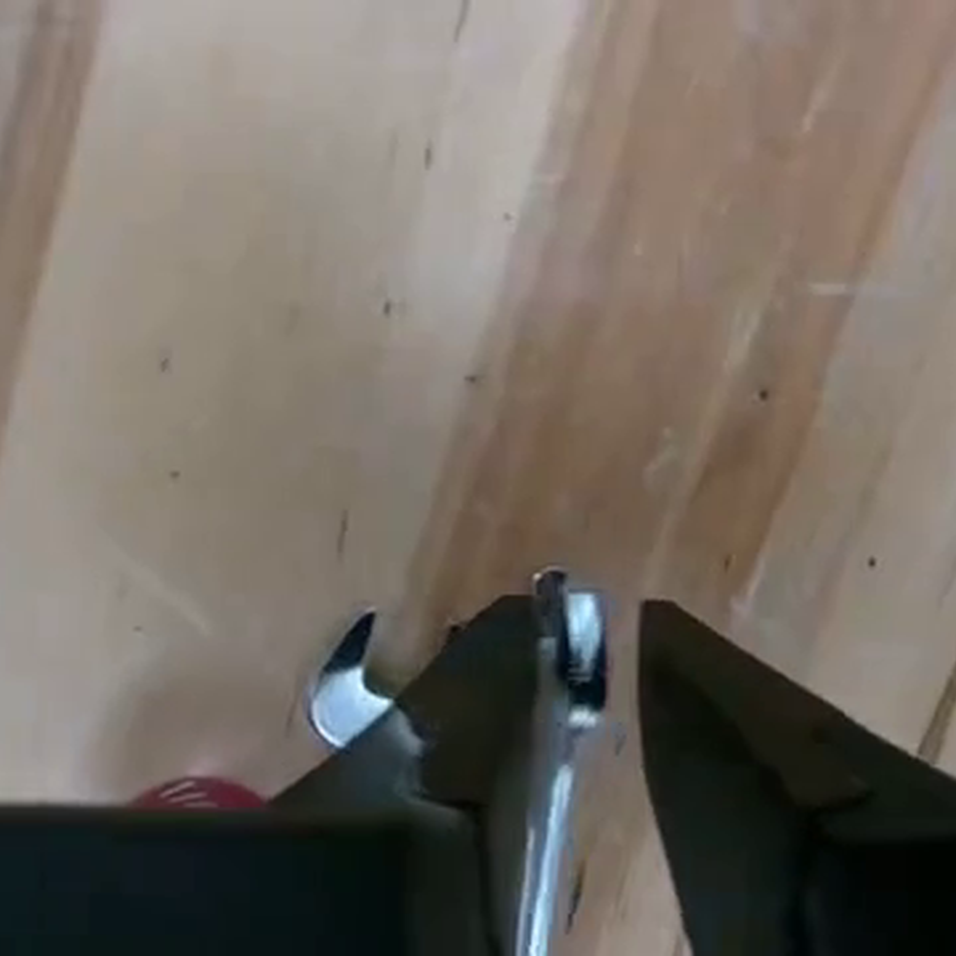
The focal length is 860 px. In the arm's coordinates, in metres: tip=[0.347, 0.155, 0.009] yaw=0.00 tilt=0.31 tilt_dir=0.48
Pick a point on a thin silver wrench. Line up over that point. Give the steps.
Thin silver wrench: at (558, 662)
Going straight down, the gripper lands at: (578, 614)
Gap right in the image ≈ -0.003 m
Gap up in the image ≈ -0.006 m
Image right, in the arm's axes = (cos(yaw), sin(yaw)) = (cos(0.00), sin(0.00)) = (1.000, 0.000)
Image up, in the arm's axes = (-sin(yaw), cos(yaw)) = (0.000, 1.000)
Move = gap right × image right + gap up × image up = -0.003 × (1.000, 0.000) + (-0.006) × (0.000, 1.000) = (-0.003, -0.006) m
Goal = tip + move = (0.347, 0.155) + (-0.003, -0.006) = (0.344, 0.149) m
Length of the move = √((-0.003)² + (-0.006)²) = 0.007 m
Lined up before the move (within 0.02 m)? 0.007 < 0.02, so yes
